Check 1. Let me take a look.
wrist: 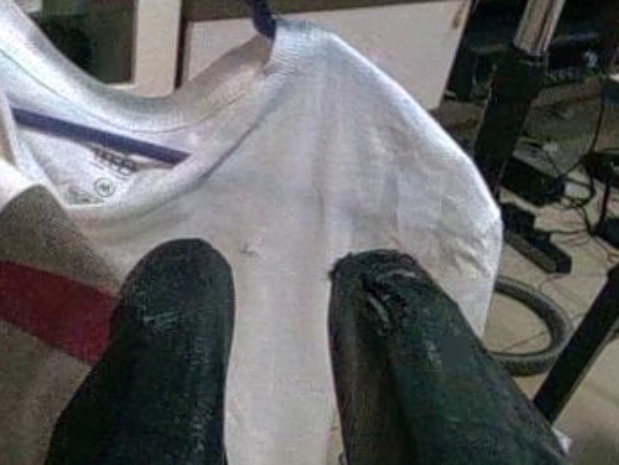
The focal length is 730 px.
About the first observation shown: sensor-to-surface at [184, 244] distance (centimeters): 9.3
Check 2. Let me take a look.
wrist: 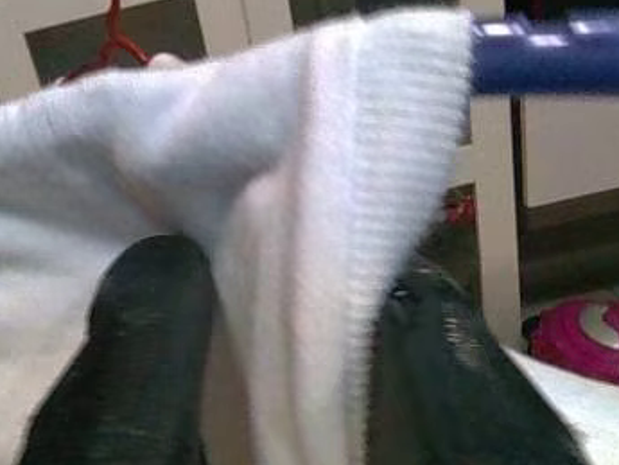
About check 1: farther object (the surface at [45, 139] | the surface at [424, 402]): surface at [45, 139]
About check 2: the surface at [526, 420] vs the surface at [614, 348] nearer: surface at [526, 420]
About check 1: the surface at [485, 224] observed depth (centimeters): 30.1
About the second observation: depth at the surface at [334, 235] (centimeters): 7.7
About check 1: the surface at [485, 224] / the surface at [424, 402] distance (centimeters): 24.1
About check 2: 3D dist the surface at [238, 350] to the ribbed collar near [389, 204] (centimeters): 2.8
